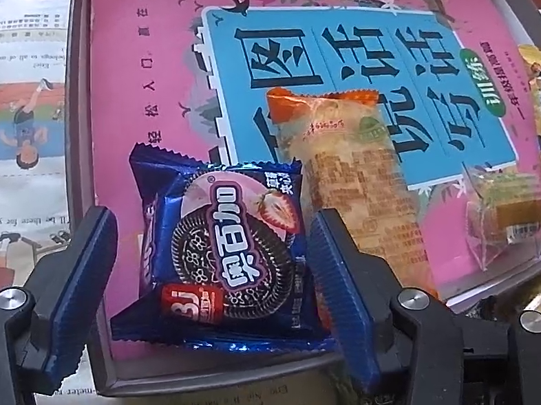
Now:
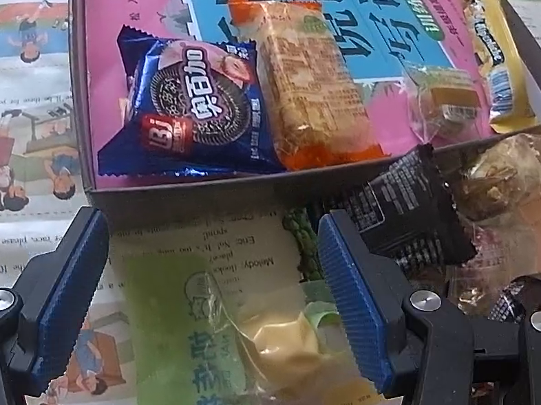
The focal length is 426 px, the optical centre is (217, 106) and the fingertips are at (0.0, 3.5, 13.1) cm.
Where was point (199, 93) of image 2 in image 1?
[232, 250]
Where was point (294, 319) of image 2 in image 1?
out of view
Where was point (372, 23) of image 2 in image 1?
[431, 101]
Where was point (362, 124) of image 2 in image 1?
[421, 272]
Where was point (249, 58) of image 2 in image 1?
[293, 192]
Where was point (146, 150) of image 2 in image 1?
[168, 321]
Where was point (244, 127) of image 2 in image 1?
[286, 295]
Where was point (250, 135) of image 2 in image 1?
[292, 302]
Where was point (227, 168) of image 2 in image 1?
[263, 338]
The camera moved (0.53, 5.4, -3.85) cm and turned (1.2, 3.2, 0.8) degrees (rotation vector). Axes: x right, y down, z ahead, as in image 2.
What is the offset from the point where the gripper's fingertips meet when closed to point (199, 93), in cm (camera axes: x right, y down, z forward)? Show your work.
Same point in image 1: (232, 250)
Lens distortion: small
Without the rotation = (232, 250) rotated by (-1.2, -3.2, -0.8) degrees = (210, 260)
Parallax in y = 260 - 93 = 167 px
Pixels from centre = 260 - 106 = 154 px
Depth = (focal length * move down - pixels from centre * move ahead) / parallax = (426 * 5.4 - 154 * (-3.85)) / 167 = (2300.4 - (-592.9)) / 167 = 2893.3 / 167 = 17.3 cm
Right of the camera = (x - centre x) * depth / focal length = (199 - 217) * 17.3 / 426 = -0.7 cm
Down from the camera = (y - centre y) * depth / focal length = (93 - 106) * 17.3 / 426 = -0.5 cm
From the fingertips = (right, down, depth) - fingertips = (-0.7, -0.5, 17.3) - (0.0, 3.5, 13.1) = (-0.7, -4.0, 4.2) cm
Would the fingertips close on that exact spot? no
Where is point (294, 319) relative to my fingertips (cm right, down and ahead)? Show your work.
Same point in image 1: out of view, so can't triangulate
Estimated depth ≈ 12.7 cm
Right of the camera ≈ 2.6 cm
Down from the camera ≈ 7.1 cm
From the fingertips = (right, down, depth) - fingertips = (2.6, 7.1, 12.7) - (0.0, 3.5, 13.1) = (2.6, 3.6, -0.4) cm
Would the fingertips close on that exact spot? no
